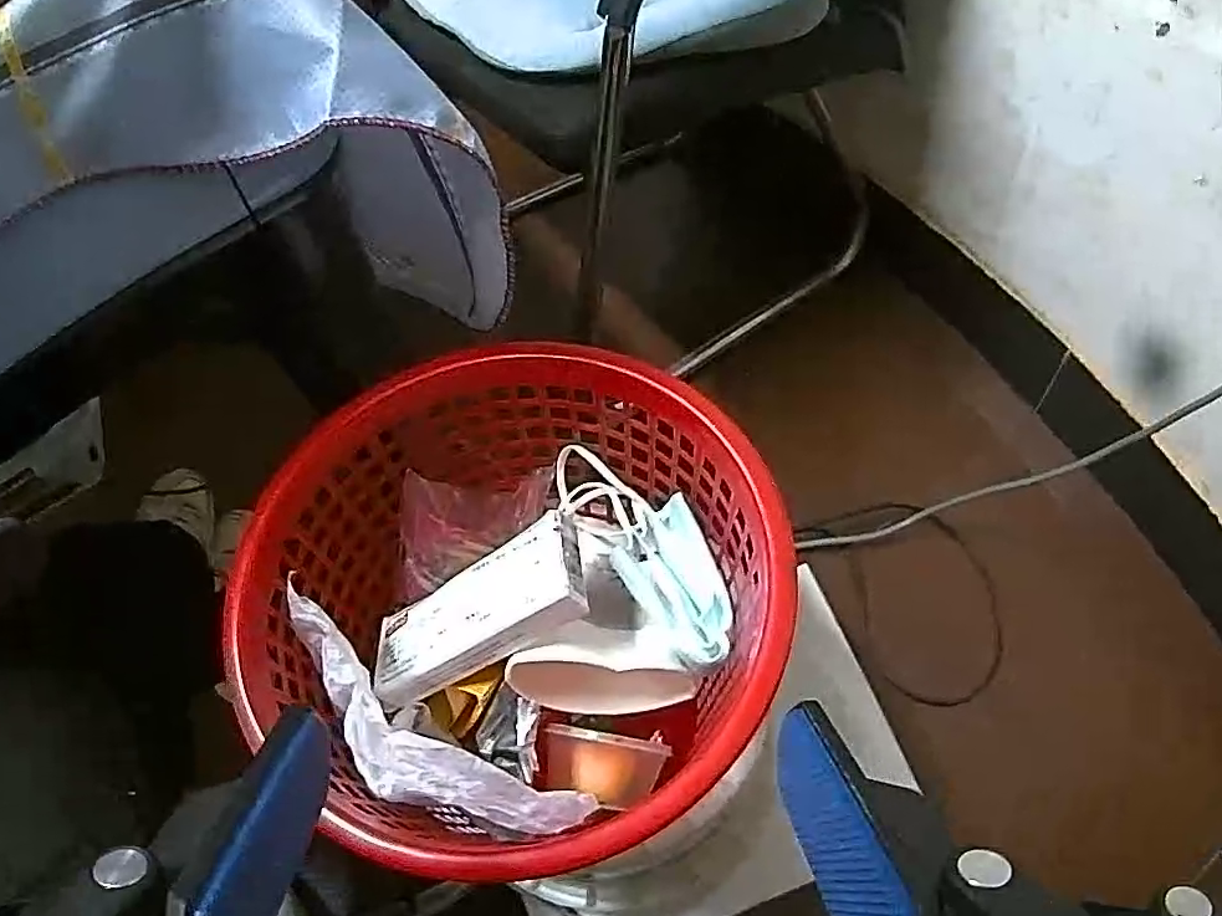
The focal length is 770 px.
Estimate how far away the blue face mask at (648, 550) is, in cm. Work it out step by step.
True size: about 3.9 cm
Opposite edges: (616, 573), (694, 518)
Apparent size = sqrt((694 - 616)^2 + (573 - 518)^2) = 95 px
Depth = focal length * true size / apparent size = 770 * 3.9 / 95 = 31.6 cm
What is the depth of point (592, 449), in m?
0.337
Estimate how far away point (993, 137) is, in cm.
71.1
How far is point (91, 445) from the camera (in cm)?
71.2
